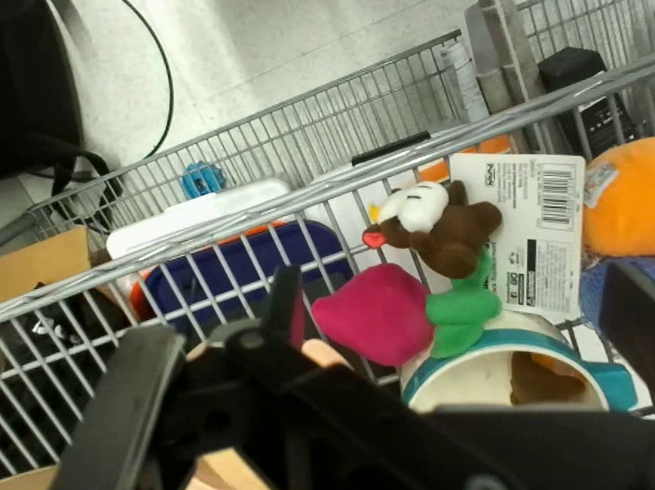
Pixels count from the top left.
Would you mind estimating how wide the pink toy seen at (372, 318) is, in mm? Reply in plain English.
The breadth of the pink toy seen at (372, 318) is about 64 mm.
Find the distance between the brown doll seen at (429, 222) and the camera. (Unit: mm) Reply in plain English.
The depth of the brown doll seen at (429, 222) is 321 mm.
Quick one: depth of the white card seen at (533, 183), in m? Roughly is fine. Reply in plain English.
Looking through the camera, the white card seen at (533, 183) is about 0.32 m away.
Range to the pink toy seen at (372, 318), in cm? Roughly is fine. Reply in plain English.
The camera is separated from the pink toy seen at (372, 318) by 34 cm.
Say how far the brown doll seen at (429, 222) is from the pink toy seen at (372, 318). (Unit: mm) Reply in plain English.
Going straight from the brown doll seen at (429, 222) to the pink toy seen at (372, 318) covers 69 mm.
